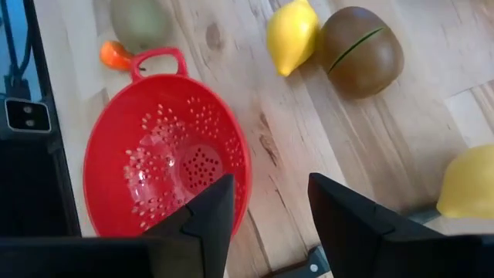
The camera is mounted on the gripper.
If a person described the yellow fruit at (294, 22) as being to the left of the red colander here, did they get it right?
Answer:
no
If the image were wrongly displayed as its mirror image, which way would one look from the red colander to find the brown oval fruit at (359, 51), left or right?
Answer:
left
Measuring in pixels up from the bottom edge of the photo, is the red colander at a greater height than the brown oval fruit at (359, 51)?
Answer:
no
If a plan requires the brown oval fruit at (359, 51) to be left of the gripper in the camera view, is that requirement met?
Answer:
no
